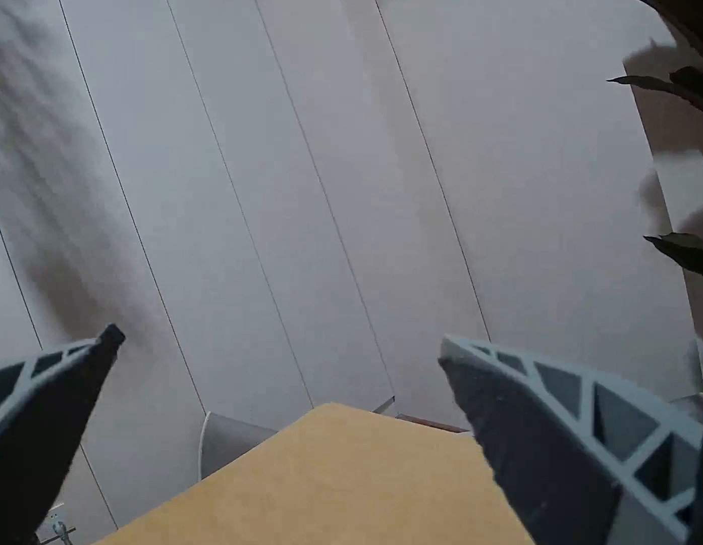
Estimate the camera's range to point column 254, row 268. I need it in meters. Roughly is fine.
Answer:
roughly 1.81 meters
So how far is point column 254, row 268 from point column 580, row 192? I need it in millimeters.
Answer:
roughly 1120 millimeters
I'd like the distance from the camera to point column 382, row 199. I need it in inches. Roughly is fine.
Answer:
roughly 73 inches
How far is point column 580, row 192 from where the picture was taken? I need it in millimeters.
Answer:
roughly 1500 millimeters
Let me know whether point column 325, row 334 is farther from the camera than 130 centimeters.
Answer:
yes
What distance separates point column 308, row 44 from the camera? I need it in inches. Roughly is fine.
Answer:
roughly 70 inches
